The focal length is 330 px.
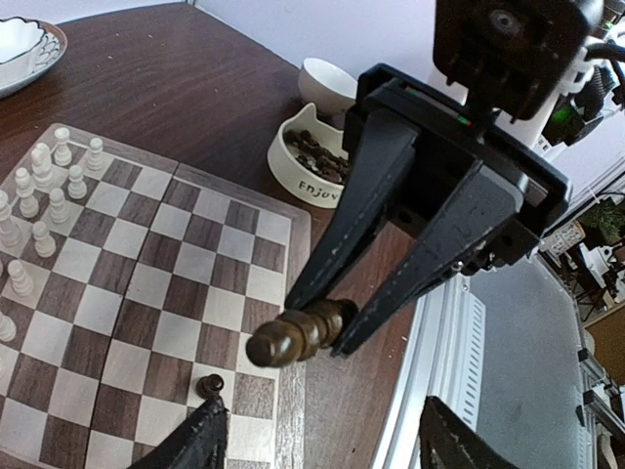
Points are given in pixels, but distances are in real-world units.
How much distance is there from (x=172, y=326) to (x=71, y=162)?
6.79 inches

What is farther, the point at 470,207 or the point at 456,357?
the point at 456,357

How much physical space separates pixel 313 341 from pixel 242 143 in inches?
13.72

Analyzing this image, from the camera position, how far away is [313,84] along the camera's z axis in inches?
18.11

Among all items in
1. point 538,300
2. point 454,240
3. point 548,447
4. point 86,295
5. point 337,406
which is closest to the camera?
point 454,240

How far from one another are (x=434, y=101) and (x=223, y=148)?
0.30m

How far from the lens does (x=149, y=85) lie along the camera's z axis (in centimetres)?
36.3

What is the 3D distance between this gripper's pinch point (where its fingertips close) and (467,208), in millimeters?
79

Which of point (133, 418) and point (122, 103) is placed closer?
point (133, 418)

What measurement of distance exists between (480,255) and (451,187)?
39 mm

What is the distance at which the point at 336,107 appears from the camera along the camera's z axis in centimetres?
49.1

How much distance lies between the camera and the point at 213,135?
14.51 inches

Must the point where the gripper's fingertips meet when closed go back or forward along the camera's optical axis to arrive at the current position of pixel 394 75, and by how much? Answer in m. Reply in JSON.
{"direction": "forward", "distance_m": 0.030}

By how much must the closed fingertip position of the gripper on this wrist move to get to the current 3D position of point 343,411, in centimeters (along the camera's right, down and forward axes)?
(1.8, 9.1, 16.5)

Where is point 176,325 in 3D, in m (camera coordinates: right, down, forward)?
(-0.100, 0.056, 0.207)

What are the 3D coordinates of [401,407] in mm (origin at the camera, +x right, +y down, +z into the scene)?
(78, 159, 288)

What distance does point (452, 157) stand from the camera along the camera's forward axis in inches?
4.32

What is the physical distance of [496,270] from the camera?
53.8cm

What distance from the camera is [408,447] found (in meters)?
0.26

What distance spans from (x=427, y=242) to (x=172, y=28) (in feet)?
2.06

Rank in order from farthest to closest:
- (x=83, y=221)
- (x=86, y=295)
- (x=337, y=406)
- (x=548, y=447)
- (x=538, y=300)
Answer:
(x=538, y=300) → (x=548, y=447) → (x=337, y=406) → (x=83, y=221) → (x=86, y=295)

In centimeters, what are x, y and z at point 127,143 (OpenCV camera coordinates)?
(-20.5, -10.7, 29.6)

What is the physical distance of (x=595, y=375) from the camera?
0.56 m

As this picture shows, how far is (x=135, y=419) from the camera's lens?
0.16 m

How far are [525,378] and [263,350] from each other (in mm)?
505

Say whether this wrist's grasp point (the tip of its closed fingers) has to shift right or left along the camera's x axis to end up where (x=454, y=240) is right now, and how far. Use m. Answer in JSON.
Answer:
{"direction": "right", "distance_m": 0.041}

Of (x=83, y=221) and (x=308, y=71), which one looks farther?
(x=308, y=71)
